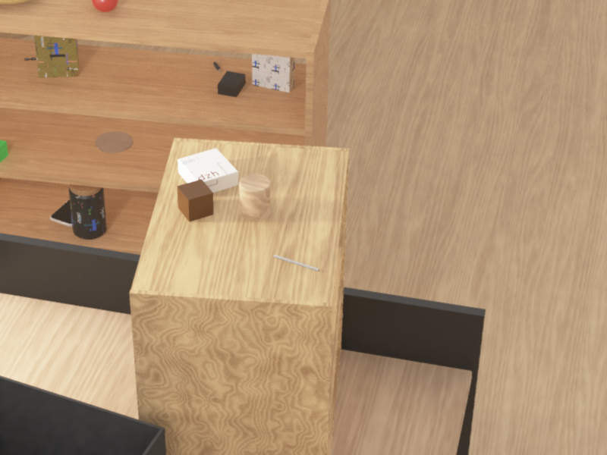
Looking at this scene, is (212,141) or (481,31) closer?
(212,141)

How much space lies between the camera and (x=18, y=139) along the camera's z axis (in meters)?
3.744

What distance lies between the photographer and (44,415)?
2287mm

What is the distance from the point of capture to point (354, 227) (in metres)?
4.534

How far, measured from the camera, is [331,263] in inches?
85.02

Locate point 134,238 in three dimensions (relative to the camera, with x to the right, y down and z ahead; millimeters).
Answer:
(-436, 28, 3757)

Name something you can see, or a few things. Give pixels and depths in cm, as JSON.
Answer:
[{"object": "cube", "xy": [195, 200], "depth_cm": 222.0}]

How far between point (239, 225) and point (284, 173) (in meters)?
0.159

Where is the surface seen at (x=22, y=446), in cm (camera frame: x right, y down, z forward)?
(-45.5, 35.4, 235.5)

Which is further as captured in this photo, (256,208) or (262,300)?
(256,208)

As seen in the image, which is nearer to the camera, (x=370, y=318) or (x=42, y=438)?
(x=42, y=438)

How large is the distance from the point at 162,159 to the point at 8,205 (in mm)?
480

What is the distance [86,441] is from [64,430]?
0.127 feet

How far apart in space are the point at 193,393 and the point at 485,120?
3.020m

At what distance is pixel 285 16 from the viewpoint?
342.8 cm

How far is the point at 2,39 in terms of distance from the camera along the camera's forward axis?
12.261ft

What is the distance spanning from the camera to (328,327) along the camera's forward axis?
6.900ft

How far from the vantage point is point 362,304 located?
8.533ft
